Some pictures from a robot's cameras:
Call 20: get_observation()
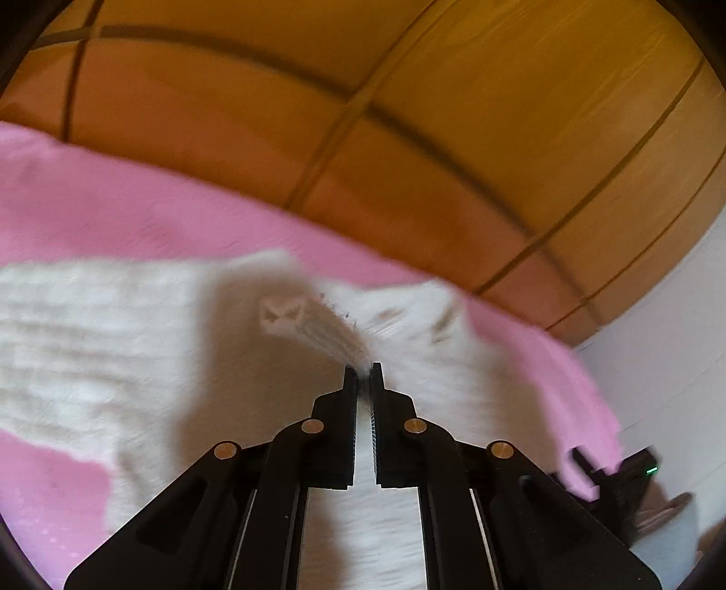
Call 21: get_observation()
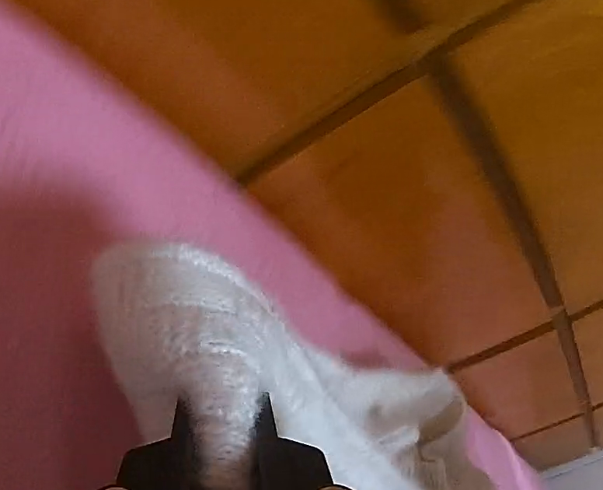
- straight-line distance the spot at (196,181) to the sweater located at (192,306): 16.6 cm.
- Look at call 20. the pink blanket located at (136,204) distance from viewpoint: 18.5 cm.
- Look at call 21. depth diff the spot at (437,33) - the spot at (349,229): -11.4 cm.
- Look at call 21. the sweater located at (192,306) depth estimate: 12.8 cm.
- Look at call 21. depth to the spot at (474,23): 27.1 cm.
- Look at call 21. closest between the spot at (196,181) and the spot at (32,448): The spot at (32,448).
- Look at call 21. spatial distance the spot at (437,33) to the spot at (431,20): 1.0 cm.
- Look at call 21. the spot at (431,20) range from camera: 27.0 cm.
